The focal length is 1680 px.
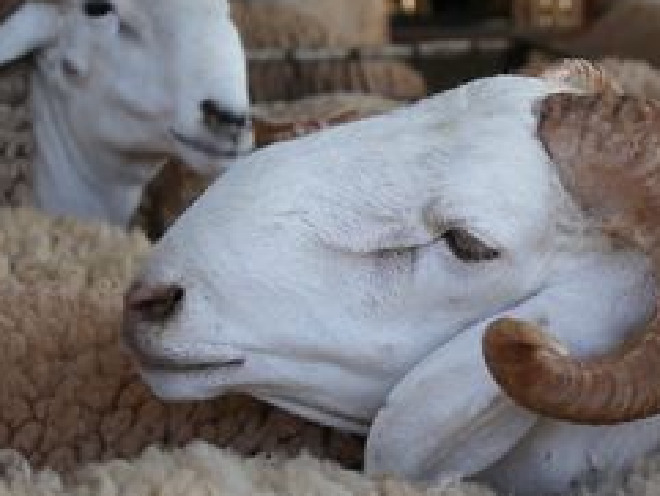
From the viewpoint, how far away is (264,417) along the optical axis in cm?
222

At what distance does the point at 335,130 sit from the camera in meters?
2.18

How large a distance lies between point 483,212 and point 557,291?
151 millimetres

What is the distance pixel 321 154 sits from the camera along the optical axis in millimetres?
2105

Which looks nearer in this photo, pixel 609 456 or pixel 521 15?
pixel 609 456

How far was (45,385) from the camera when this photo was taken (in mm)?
2260

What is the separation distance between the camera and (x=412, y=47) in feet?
16.3

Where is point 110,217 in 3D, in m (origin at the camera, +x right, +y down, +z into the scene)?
(-0.50, -0.07, 3.95)

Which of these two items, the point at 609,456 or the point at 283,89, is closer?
the point at 609,456

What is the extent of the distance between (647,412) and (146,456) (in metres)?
0.59

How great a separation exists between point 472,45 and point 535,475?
3.49 meters

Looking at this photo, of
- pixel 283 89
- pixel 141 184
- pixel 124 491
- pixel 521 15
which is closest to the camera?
pixel 124 491

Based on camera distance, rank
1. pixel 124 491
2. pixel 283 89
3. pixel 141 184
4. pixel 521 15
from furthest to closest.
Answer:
pixel 521 15, pixel 283 89, pixel 141 184, pixel 124 491

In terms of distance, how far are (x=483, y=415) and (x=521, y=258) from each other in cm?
20

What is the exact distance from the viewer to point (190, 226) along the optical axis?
81.6 inches

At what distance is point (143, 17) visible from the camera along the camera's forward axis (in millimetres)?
3701

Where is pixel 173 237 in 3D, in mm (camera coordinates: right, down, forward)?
(-189, -13, 2084)

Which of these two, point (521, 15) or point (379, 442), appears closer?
point (379, 442)

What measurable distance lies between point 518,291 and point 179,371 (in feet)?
1.40

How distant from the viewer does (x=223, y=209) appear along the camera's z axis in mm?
2059

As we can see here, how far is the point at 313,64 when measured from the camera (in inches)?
207

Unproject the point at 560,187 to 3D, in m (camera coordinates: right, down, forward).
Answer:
(0.28, -0.07, 2.06)

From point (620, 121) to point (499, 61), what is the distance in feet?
16.0
